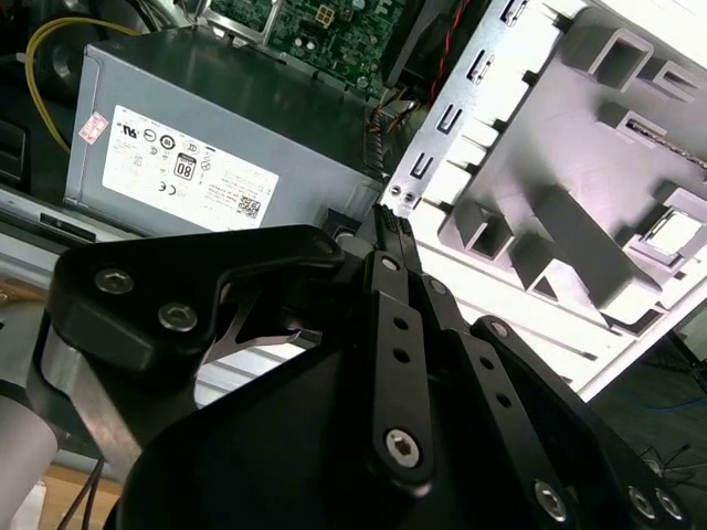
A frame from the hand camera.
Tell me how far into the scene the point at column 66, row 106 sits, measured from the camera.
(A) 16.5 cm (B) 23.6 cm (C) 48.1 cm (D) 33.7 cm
(D)

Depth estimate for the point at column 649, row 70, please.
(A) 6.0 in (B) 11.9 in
(B)

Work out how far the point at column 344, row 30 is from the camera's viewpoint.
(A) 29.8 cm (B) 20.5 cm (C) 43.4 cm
(A)

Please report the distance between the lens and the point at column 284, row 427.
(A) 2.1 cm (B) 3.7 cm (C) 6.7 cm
(C)

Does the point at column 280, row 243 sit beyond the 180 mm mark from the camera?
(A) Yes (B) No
(B)

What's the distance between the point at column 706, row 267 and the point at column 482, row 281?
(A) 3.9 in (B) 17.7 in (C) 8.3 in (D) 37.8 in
(C)

